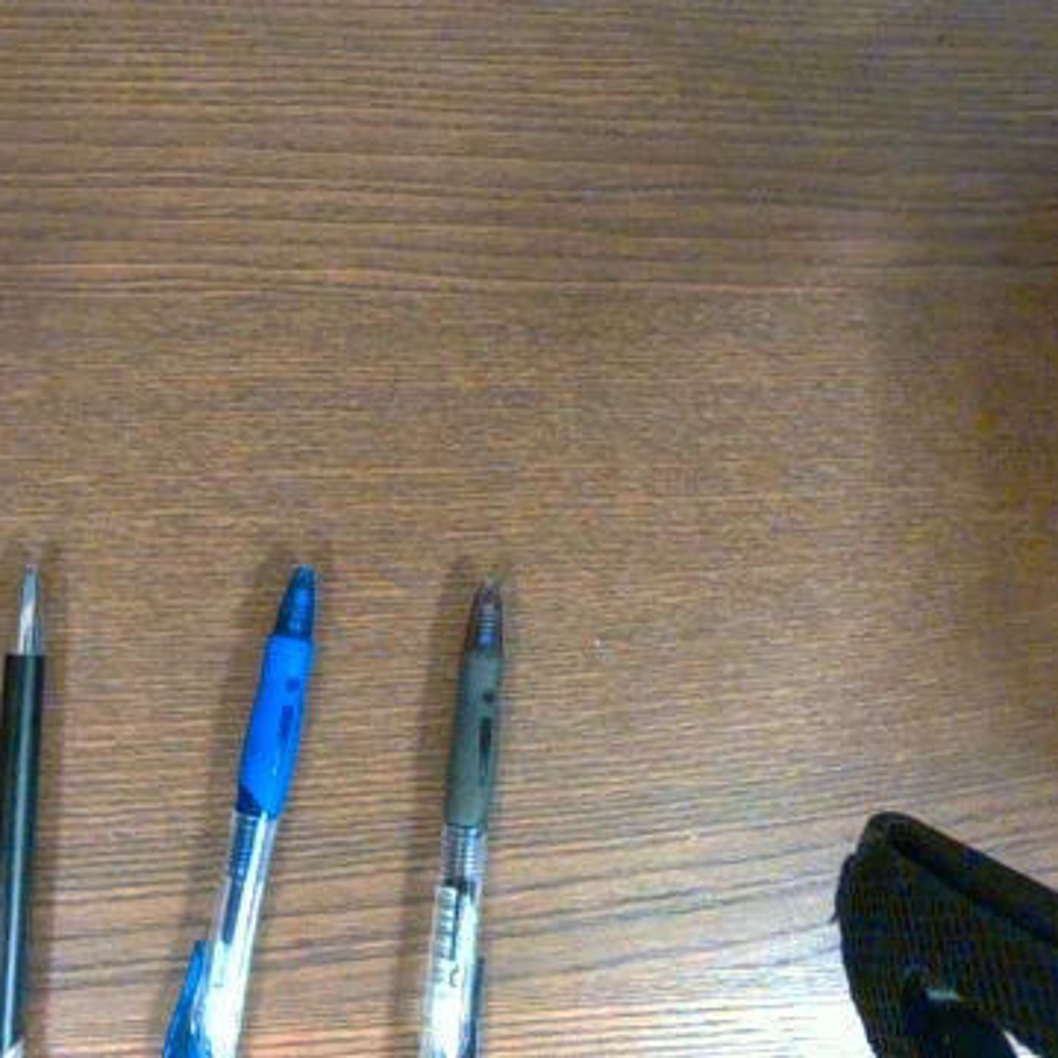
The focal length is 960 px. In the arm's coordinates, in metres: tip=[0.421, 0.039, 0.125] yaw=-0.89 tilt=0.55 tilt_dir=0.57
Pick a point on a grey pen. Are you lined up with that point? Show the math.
Grey pen: at (468, 765)
Where the gripper would land: (354, 721)
Gap right in the image ≈ 0.026 m
Gap up in the image ≈ -0.009 m
Image right, in the arm's axes = (cos(yaw), sin(yaw)) = (cos(-0.89), sin(-0.89)) = (0.629, -0.777)
Image up, in the arm's axes = (-sin(yaw), cos(yaw)) = (0.777, 0.629)
Move = gap right * image right + gap up * image up = 0.026 * (0.629, -0.777) + (-0.009) * (0.777, 0.629) = (0.009, -0.026) m
Goal = tip + move = (0.421, 0.039) + (0.009, -0.026) = (0.430, 0.013) m
Distance to move = sqrt(0.009^2 + (-0.026)^2) = 0.028 m
Lined up (within 0.02 m)? 0.028 >= 0.02, so no
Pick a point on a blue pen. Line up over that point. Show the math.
Blue pen: at (271, 780)
Where the gripper would land: (354, 721)
Gap right in the image ≈ -0.019 m
Gap up in the image ≈ -0.012 m
Image right, in the arm's axes = (cos(yaw), sin(yaw)) = (cos(-0.89), sin(-0.89)) = (0.629, -0.777)
Image up, in the arm's axes = (-sin(yaw), cos(yaw)) = (0.777, 0.629)
Move = gap right * image right + gap up * image up = -0.019 * (0.629, -0.777) + (-0.012) * (0.777, 0.629) = (-0.021, 0.007) m
Goal = tip + move = (0.421, 0.039) + (-0.021, 0.007) = (0.400, 0.046) m
Distance to move = sqrt((-0.021)^2 + 0.007^2) = 0.022 m
Already lined up (within 0.02 m)? 0.022 >= 0.02, so no
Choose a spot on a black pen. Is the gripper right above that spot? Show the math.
Black pen: at (13, 794)
Where the gripper would land: (354, 721)
Gap right in the image ≈ -0.077 m
Gap up in the image ≈ -0.016 m
Image right, in the arm's axes = (cos(yaw), sin(yaw)) = (cos(-0.89), sin(-0.89)) = (0.629, -0.777)
Image up, in the arm's axes = (-sin(yaw), cos(yaw)) = (0.777, 0.629)
Move = gap right * image right + gap up * image up = -0.077 * (0.629, -0.777) + (-0.016) * (0.777, 0.629) = (-0.061, 0.050) m
Goal = tip + move = (0.421, 0.039) + (-0.061, 0.050) = (0.360, 0.089) m
Distance to move = sqrt((-0.061)^2 + 0.050^2) = 0.079 m
Lined up (within 0.02 m)? 0.079 >= 0.02, so no
